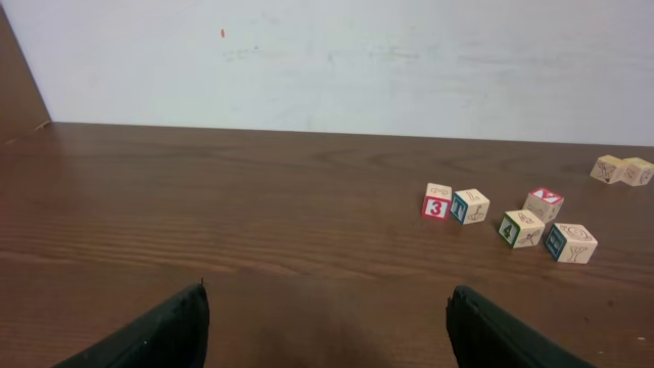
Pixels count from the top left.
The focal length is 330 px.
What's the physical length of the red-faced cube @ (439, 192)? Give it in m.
Approx. 0.040 m.

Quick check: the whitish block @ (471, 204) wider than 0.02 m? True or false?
True.

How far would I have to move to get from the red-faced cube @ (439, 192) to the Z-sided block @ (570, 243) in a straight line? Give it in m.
Approx. 0.138 m.

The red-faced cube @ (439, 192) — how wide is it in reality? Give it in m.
Approx. 0.028 m.

